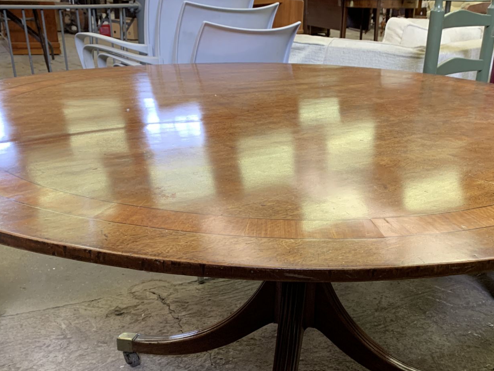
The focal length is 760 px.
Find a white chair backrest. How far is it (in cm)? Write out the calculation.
Pixel: (243, 44)
Edges: (194, 46), (292, 42)
Size in pixels = √((292 − 194)² + (46 − 42)²) = 98 px
Real size ≈ 47.4 cm
Distance from the camera = focal length × real size / size in pixels = 760 × 47.4 / 98 = 367.6 cm
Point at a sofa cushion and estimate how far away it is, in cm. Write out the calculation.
Pixel: (447, 35)
Edges: (402, 36), (483, 32)
Size in pixels = √((483 − 402)² + (36 − 32)²) = 81 px
Real size ≈ 45.6 cm
Distance from the camera = focal length × real size / size in pixels = 760 × 45.6 / 81 = 427.9 cm
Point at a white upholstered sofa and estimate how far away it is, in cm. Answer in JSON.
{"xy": [400, 47], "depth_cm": 374.9}
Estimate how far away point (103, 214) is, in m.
1.79
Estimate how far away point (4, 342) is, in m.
2.95
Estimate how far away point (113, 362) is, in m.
2.88
